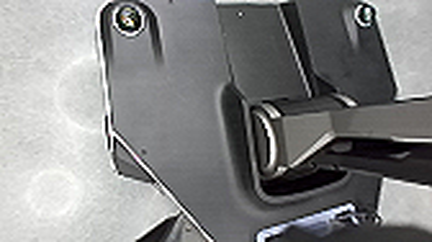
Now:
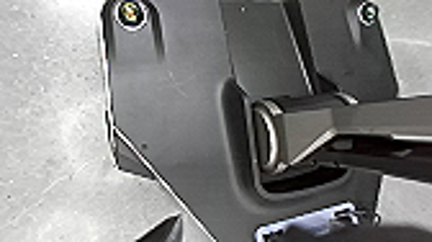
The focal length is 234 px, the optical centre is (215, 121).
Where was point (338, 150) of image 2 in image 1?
[337, 153]
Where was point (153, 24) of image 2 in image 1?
[150, 29]
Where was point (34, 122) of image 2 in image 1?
[33, 127]
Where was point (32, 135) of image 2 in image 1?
[31, 140]
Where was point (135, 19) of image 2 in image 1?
[132, 24]
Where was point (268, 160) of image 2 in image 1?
[268, 163]
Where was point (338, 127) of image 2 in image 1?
[336, 130]
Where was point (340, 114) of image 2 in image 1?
[339, 117]
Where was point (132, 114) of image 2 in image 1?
[131, 119]
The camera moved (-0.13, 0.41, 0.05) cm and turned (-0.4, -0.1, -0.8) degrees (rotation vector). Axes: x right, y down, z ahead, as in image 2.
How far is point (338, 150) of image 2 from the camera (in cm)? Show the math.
Same point in image 1: (337, 153)
Lens distortion: small
Corrected for the turn = (337, 153) rotated by (0.4, 0.1, 0.8) degrees = (337, 153)
Disparity in y = 153 - 150 = 3 px, too small to triangulate
Depth by eye ~ 29.7 cm
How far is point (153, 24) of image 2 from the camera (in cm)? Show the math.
Same point in image 1: (150, 29)
Lens distortion: small
Corrected for the turn = (150, 29) rotated by (0.4, 0.1, 0.8) degrees = (152, 26)
Disparity in y = 26 - 24 = 2 px, too small to triangulate
Depth by eye ~ 42.3 cm
